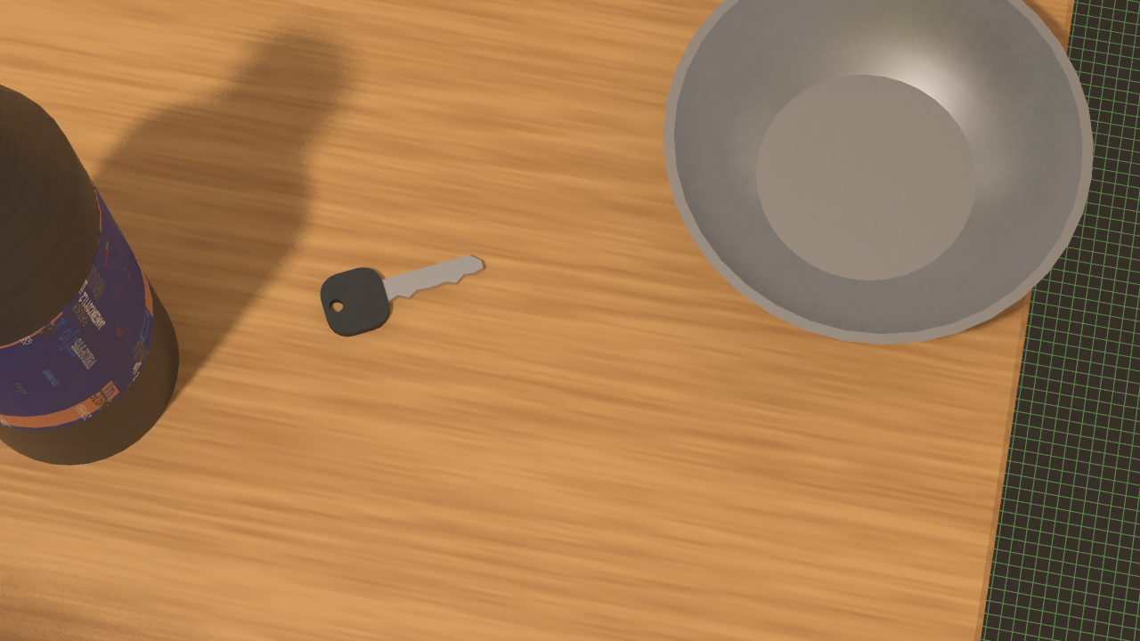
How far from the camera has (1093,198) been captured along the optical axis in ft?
5.217

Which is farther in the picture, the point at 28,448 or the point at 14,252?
the point at 28,448

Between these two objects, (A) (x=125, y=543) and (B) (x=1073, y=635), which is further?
(B) (x=1073, y=635)

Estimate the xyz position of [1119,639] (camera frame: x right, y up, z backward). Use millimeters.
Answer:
(351, -204, -1502)

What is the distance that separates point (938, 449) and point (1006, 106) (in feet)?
0.335

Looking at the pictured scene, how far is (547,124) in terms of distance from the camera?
697mm

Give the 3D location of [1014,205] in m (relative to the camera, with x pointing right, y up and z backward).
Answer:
(0.127, 0.033, -0.675)

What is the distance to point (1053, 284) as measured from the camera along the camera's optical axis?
157.2 centimetres

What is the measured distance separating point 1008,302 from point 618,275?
113 millimetres

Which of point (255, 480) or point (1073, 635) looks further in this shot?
point (1073, 635)

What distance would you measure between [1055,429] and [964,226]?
0.890 m

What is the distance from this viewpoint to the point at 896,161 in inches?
27.09

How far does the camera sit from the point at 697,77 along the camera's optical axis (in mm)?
671

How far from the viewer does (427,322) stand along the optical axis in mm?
679

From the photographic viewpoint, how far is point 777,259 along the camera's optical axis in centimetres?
67.5

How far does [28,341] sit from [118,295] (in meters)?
0.036

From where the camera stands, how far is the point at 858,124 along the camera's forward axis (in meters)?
0.692

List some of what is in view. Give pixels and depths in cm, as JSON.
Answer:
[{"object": "key", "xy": [378, 293], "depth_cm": 67.8}]
